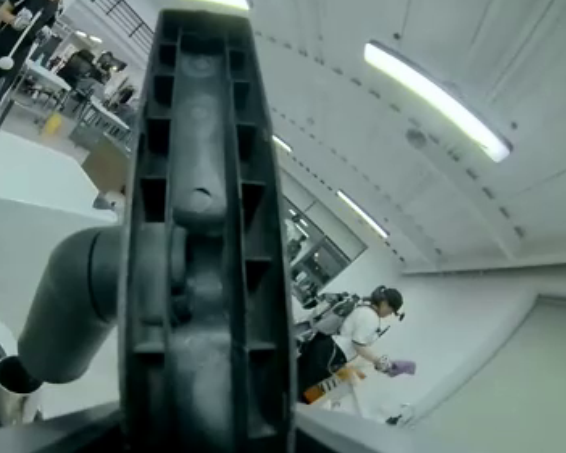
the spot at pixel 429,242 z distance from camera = 4050 mm.
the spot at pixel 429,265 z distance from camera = 4144 mm.
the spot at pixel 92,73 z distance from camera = 3737 mm.
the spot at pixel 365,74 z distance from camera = 2424 mm.
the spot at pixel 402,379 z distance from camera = 2219 mm.
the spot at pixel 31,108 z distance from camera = 2513 mm.
